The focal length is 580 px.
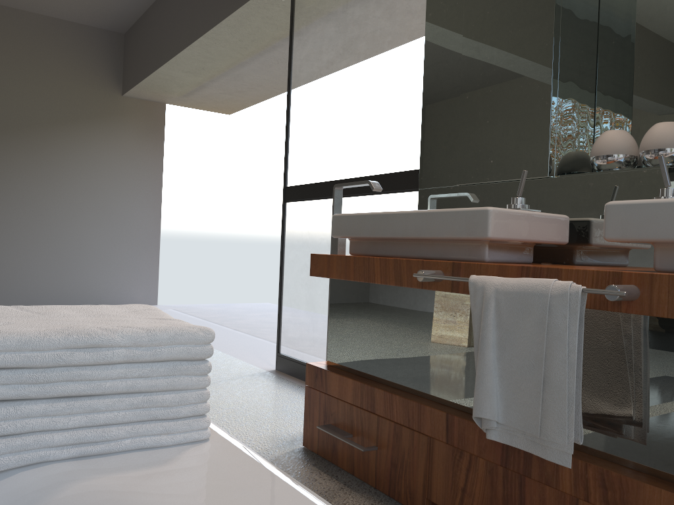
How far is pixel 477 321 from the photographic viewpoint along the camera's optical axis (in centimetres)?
135

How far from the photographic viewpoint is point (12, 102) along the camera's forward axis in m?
5.83

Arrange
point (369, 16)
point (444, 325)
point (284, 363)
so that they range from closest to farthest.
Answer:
point (444, 325), point (284, 363), point (369, 16)

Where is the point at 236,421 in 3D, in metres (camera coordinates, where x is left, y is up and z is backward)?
(0.41, -0.72, -2.41)

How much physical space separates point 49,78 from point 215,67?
2035 mm

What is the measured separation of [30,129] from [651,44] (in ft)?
19.1

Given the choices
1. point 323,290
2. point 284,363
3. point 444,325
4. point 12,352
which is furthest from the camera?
point 323,290

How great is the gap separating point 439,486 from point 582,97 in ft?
4.28

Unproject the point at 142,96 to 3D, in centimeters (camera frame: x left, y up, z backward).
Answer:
(213, 165, -639)

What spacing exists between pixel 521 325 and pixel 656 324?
255mm

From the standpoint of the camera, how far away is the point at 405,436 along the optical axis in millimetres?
1674

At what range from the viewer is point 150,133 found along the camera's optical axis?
6607 mm

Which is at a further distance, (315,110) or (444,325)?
(315,110)

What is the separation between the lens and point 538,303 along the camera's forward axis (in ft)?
3.99

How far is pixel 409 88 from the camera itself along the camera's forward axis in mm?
5020

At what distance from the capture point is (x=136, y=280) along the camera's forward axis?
6.55 meters

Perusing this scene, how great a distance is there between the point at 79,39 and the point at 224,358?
4.28 meters

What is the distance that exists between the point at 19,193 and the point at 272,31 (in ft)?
10.9

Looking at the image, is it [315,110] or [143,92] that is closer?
[315,110]

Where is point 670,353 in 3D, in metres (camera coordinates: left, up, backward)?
(-0.64, -0.21, -1.13)

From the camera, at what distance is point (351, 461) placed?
1.88 m

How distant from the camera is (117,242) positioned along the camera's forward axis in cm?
643
